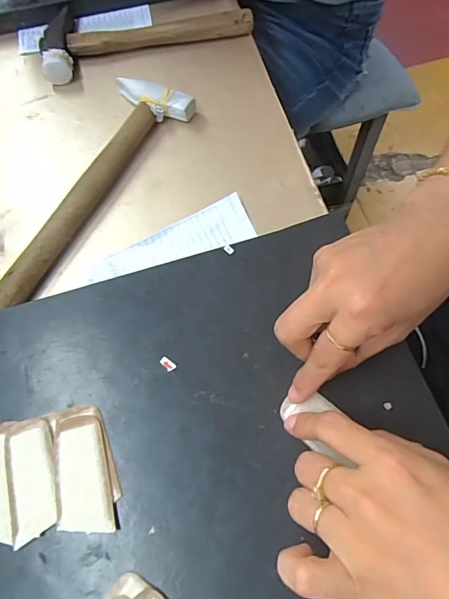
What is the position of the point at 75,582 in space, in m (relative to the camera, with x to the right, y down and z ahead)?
(-0.087, 0.165, 0.252)

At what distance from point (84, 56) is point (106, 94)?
0.05 meters

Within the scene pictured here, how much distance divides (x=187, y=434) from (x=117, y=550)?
0.08 m

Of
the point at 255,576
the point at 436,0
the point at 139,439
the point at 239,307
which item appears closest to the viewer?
the point at 255,576

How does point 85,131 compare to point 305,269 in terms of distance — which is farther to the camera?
point 85,131

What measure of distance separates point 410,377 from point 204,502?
0.508ft

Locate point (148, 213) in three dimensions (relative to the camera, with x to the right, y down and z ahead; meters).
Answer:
(-0.066, -0.075, 0.368)

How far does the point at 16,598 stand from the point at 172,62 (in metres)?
0.46

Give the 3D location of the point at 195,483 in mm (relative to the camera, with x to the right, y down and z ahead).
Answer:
(-18, 115, 267)

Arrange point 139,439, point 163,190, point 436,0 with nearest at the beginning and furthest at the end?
1. point 139,439
2. point 163,190
3. point 436,0

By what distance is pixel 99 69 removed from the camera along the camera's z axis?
43.5 centimetres

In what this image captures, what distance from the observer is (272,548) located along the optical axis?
0.820 ft

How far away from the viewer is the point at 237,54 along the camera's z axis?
1.446 feet

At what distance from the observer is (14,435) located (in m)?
0.28

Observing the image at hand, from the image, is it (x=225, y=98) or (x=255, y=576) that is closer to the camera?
(x=255, y=576)

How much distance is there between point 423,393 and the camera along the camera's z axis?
0.911ft

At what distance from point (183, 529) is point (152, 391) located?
0.280 feet

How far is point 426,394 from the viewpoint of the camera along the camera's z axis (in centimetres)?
27.7

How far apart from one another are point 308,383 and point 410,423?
0.07 metres

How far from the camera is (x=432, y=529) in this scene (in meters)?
0.19

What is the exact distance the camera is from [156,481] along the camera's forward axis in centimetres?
26.9

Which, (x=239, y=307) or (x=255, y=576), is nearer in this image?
(x=255, y=576)

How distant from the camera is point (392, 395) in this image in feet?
0.92
